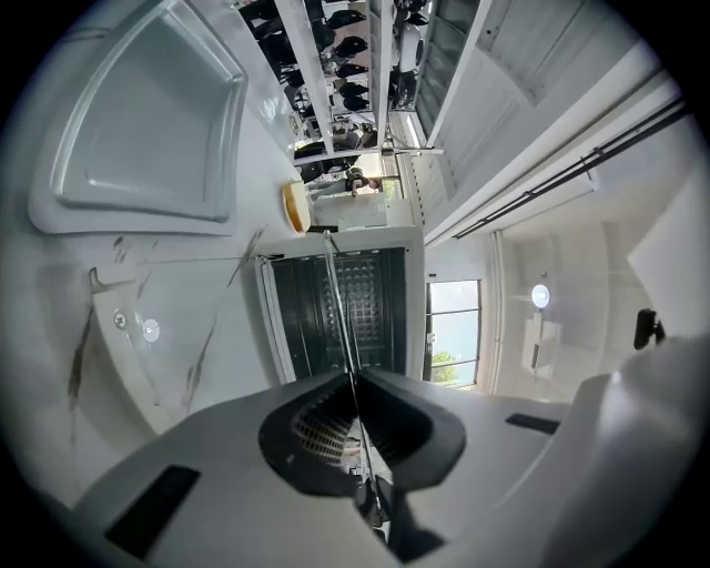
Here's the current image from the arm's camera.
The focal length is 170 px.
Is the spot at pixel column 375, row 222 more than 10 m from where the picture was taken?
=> No.
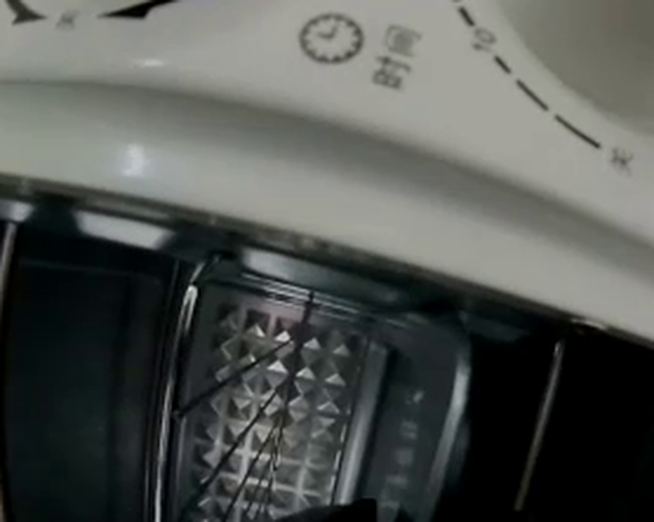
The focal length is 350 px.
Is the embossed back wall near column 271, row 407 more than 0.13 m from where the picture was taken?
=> Yes.
